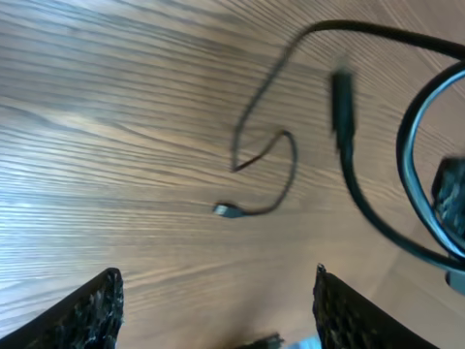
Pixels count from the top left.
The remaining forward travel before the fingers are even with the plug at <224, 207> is 257 mm.
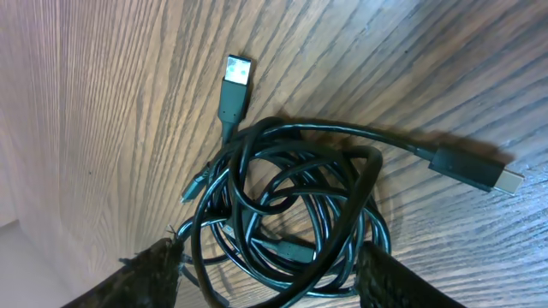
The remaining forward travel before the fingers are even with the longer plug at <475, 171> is 21 mm.
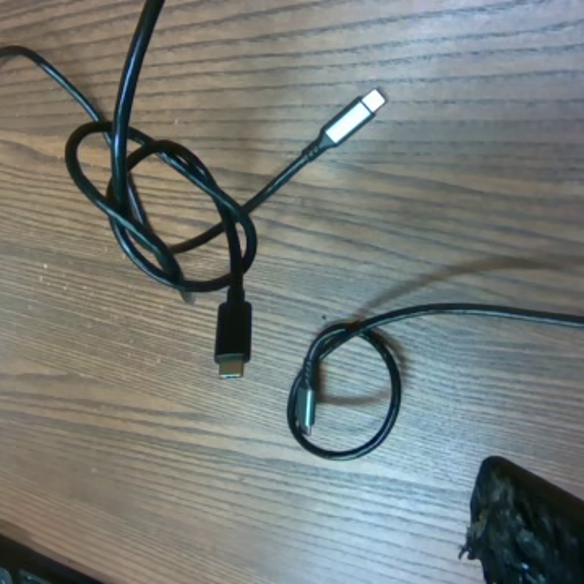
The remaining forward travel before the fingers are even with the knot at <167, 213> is 213 mm.
